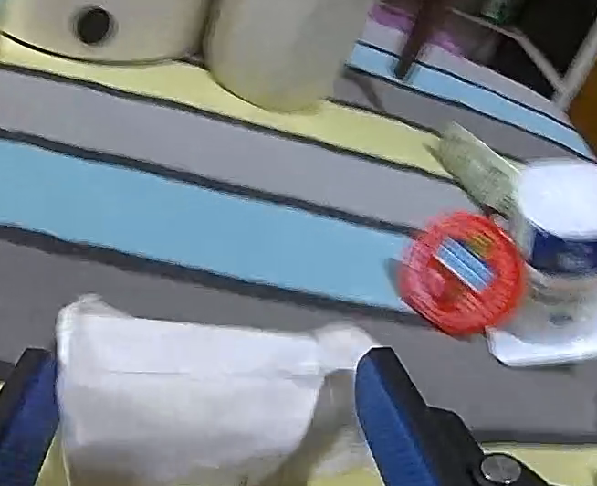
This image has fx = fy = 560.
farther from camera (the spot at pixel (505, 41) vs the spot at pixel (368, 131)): spot at pixel (505, 41)
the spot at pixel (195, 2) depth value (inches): 10.5
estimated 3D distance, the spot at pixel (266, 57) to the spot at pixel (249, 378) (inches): 7.5
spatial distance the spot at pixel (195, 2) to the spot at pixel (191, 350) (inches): 8.2
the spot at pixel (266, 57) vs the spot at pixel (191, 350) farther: spot at pixel (266, 57)
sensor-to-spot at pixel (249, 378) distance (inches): 4.8
